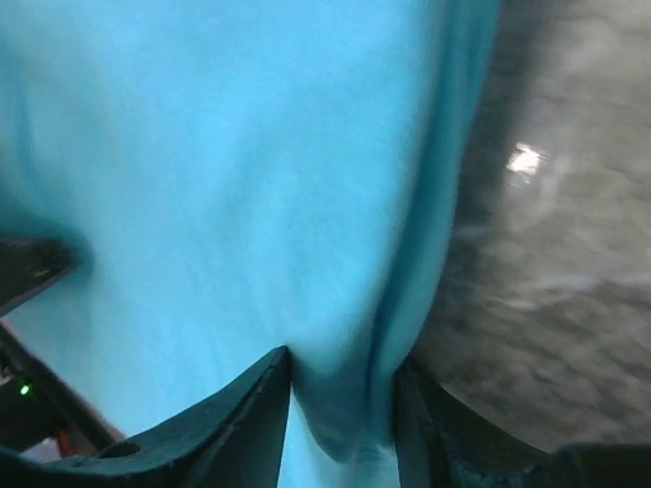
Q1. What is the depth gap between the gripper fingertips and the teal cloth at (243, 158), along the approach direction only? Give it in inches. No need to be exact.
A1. 1 inch

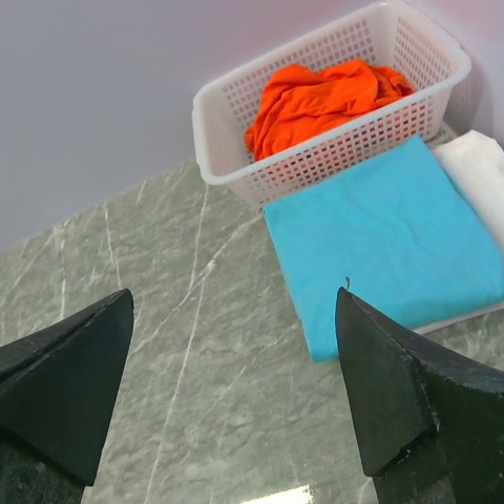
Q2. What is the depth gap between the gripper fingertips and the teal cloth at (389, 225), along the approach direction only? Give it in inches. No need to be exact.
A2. 9 inches

